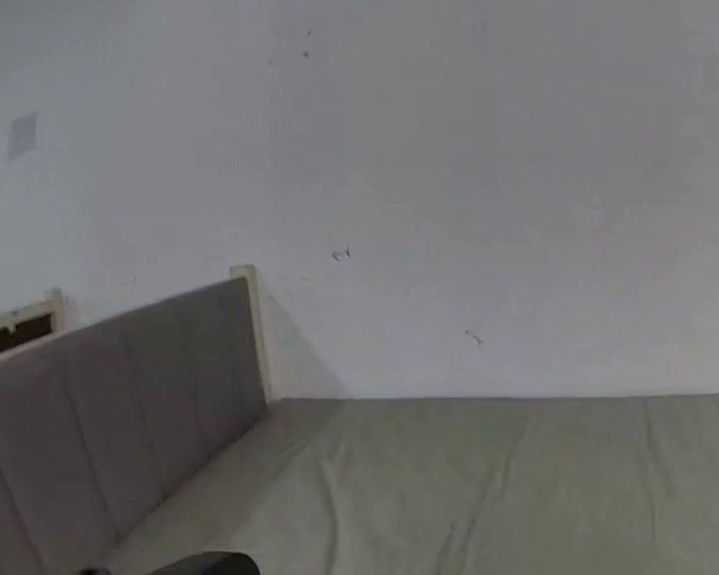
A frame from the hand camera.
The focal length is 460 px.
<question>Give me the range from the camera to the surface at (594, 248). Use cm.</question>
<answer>Around 99.7 centimetres.</answer>
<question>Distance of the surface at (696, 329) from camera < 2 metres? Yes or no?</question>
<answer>Yes.</answer>
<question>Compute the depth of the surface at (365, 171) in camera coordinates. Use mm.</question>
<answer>Around 1140 millimetres.</answer>
